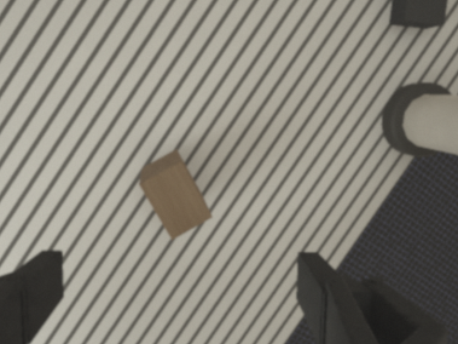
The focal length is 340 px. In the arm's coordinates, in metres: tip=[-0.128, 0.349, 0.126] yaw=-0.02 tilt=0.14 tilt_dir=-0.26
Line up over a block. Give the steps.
Block: at (174, 194)
Where the gripper would land: (167, 181)
Gap right in the image ≈ 0.007 m
Gap up in the image ≈ -0.013 m
Image right, in the arm's axes = (cos(yaw), sin(yaw)) = (cos(-0.02), sin(-0.02)) = (1.000, -0.020)
Image up, in the arm's axes = (-sin(yaw), cos(yaw)) = (0.020, 1.000)
Move = gap right × image right + gap up × image up = 0.007 × (1.000, -0.020) + (-0.013) × (0.020, 1.000) = (0.007, -0.013) m
New position = tip + move = (-0.128, 0.349) + (0.007, -0.013) = (-0.121, 0.336) m
Distance to move = √(0.007² + (-0.013)²) = 0.015 m
Lined up to begin with (within 0.02 m)? 0.015 < 0.02, so yes
